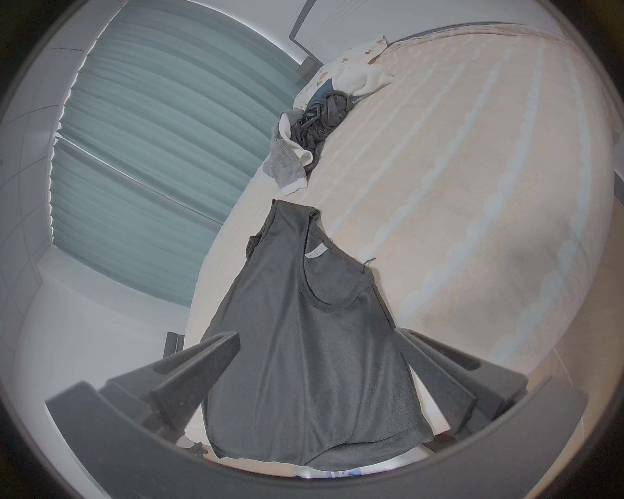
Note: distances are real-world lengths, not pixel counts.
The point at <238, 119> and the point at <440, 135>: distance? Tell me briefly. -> About 165.0 centimeters.
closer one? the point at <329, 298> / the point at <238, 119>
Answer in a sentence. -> The point at <329, 298> is the nearer one.
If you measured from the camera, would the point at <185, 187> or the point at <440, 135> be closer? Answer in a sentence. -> The nearer one is the point at <440, 135>.
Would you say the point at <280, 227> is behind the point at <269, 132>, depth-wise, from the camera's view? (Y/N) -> N
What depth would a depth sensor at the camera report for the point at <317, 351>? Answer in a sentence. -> Its depth is about 17.4 centimeters.
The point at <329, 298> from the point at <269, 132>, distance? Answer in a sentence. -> They're about 166.9 centimeters apart.
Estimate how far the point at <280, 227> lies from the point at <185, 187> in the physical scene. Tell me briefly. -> approx 164.9 centimeters
